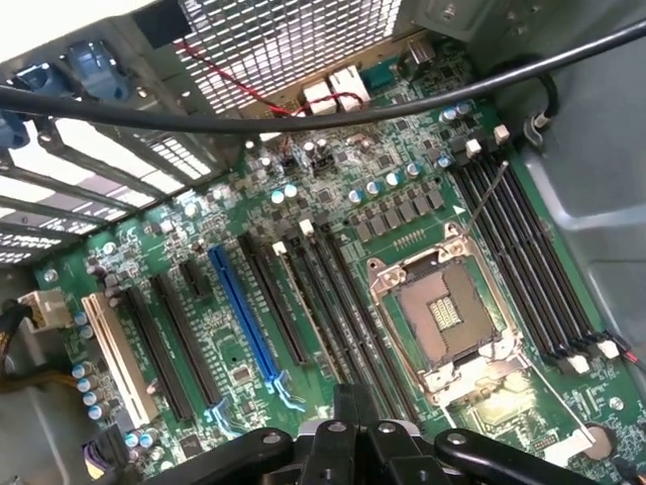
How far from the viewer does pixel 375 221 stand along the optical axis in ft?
0.836

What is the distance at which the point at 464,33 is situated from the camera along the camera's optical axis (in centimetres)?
21.0

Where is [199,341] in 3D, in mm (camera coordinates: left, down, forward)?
(79, 60, 255)

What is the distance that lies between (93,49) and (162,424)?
21.7 cm

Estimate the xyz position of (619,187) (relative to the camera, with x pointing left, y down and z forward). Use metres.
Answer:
(-0.151, -0.030, 0.200)

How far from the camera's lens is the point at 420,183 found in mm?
261

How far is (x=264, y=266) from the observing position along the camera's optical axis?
0.252 metres

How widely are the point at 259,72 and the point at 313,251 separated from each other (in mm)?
109

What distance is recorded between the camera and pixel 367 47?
23.0cm

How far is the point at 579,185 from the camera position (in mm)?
228

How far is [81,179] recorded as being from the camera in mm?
187

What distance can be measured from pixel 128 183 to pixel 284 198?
0.092 m

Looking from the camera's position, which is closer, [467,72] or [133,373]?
[133,373]

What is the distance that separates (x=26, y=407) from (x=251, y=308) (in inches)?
5.24

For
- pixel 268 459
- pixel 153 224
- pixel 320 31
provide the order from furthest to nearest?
pixel 153 224 > pixel 320 31 > pixel 268 459

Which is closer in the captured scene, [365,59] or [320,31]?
[320,31]

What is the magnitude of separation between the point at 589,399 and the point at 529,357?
4.7 cm

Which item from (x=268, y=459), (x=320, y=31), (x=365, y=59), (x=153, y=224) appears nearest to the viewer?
(x=268, y=459)

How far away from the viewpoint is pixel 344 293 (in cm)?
25.6

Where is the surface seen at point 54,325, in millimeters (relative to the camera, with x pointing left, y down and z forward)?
(163, 48, 239)

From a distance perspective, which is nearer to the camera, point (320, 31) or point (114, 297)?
point (320, 31)

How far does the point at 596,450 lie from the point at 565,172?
0.175 meters

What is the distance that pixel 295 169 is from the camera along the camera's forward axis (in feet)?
0.858
